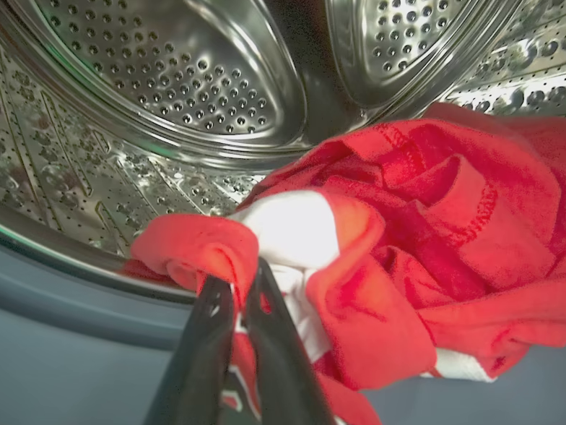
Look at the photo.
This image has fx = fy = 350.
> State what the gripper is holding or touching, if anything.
The gripper is holding part of a red and white piece of fabric.
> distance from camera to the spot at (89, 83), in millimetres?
367
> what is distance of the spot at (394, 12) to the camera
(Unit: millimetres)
354
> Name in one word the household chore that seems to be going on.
Laundry
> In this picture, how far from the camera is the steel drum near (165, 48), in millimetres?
358
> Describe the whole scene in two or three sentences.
A dark gripper reaches in from the bottom of the view and pinches a crumpled red and white garment. The fabric is draped over the rim of a shiny, perforated metal drum, like that of a washing machine or dryer. A smooth grey-blue surface surrounds the drum's opening at the bottom.
